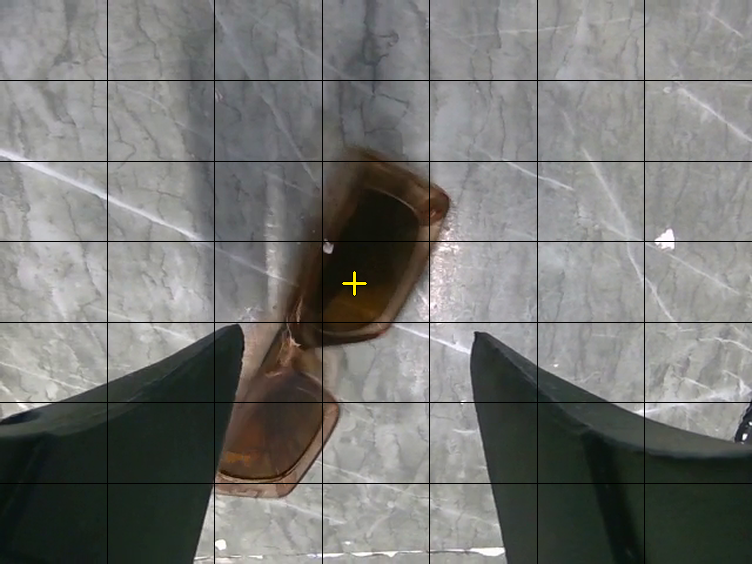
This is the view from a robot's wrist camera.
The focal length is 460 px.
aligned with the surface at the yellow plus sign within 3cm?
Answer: yes
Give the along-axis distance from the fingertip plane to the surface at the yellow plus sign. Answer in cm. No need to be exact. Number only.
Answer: 3
